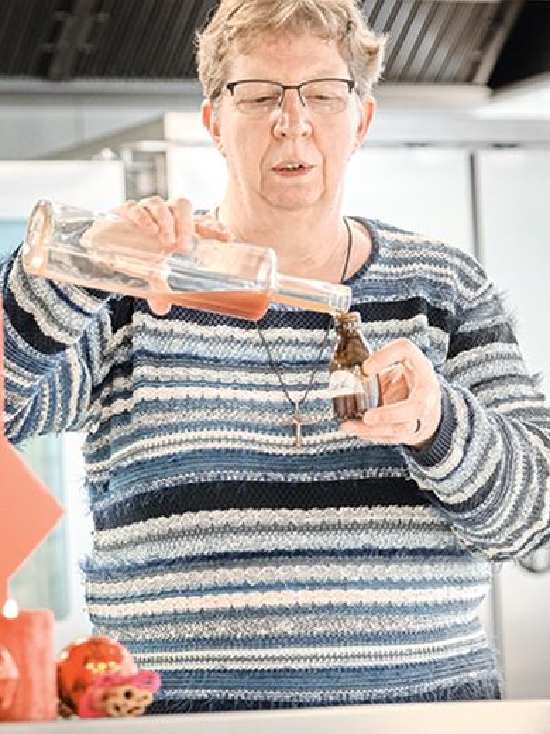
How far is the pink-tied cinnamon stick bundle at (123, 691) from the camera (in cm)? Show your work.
Edges: (80, 699), (158, 691)
Real size ~ 6.3 cm
Size in the image = sqrt((158 - 80)**2 + (699 - 691)**2) = 78 px
Focal length ~ 2930 px
Depth = focal length * real size / size in the image = 2930 * 6.3 / 78 = 236.7 cm
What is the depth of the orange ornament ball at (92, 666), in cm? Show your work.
Edges: (61, 709), (132, 658)
Real size ~ 7.0 cm
Size in the image = sqrt((132 - 61)**2 + (709 - 658)**2) = 87 px
Depth = focal length * real size / size in the image = 2930 * 7.0 / 87 = 235.7 cm
